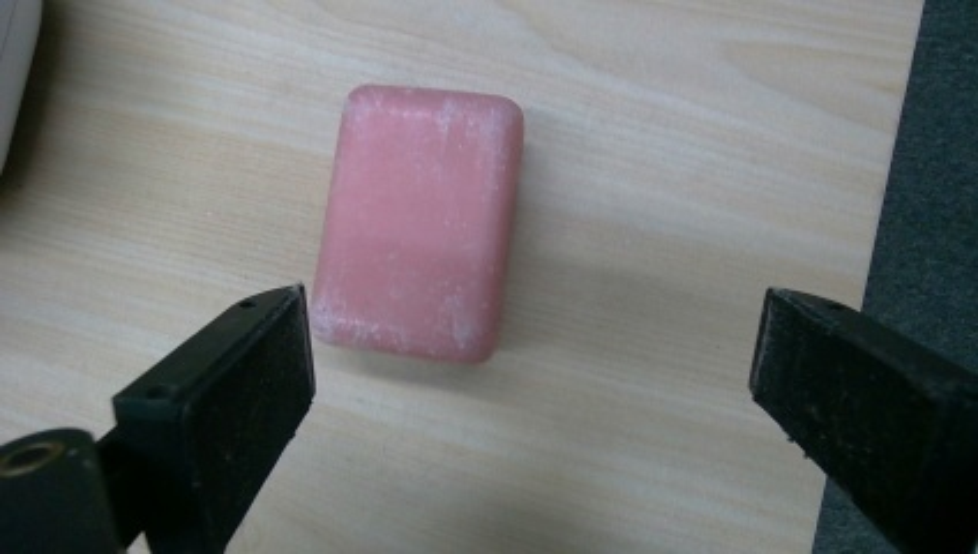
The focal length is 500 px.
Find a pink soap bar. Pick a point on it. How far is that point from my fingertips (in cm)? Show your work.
Where the fingertips would meet: pixel (527, 305), depth ≈ 11.2 cm
Pink soap bar: pixel (420, 222), depth ≈ 13.8 cm
Forward = object depth − fingertip depth = 13.8 − 11.2 = 2.6 cm
Right of the fingertips ≈ -2.7 cm
Down from the fingertips ≈ -2.1 cm
Straight-line distance = √(forward² + right² + down²) = √(2.6² + (-2.7)² + (-2.1)²) = 4.3 cm
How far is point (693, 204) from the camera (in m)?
0.16
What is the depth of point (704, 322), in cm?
15.9
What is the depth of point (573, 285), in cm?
16.3
